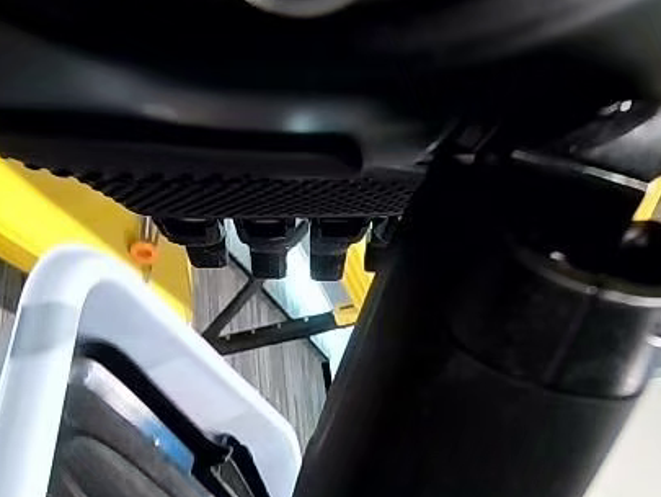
What's the distance to the spot at pixel (350, 466) from the camera position (centimetres)? Return JSON. Answer: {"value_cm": 7.2}
Based on this photo, what's the distance between the spot at pixel (211, 260) and the spot at pixel (425, 404) (centimetres)? Return JSON. Answer: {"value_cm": 8.8}
Can you tell how far the spot at pixel (425, 404) is from the camera (centimetres)? Return JSON. Answer: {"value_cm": 6.4}
Which has the larger depth value, the spot at pixel (487, 461) or the spot at pixel (211, 260)? Return JSON. Answer: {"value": "spot at pixel (211, 260)"}
Measure the straight-line distance from the spot at pixel (572, 452) to the spot at pixel (487, 461). [centimetres] Return JSON. Answer: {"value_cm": 1.1}
does the spot at pixel (320, 430) sit further than 10 centimetres away from the lens
Return JSON. Answer: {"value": false}
distance from the spot at pixel (320, 430) to the spot at pixel (400, 221) (centimetres)? Return JSON. Answer: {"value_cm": 3.7}
How far does the camera sit from the spot at pixel (572, 452) (centimetres)? Return JSON. Answer: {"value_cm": 6.4}
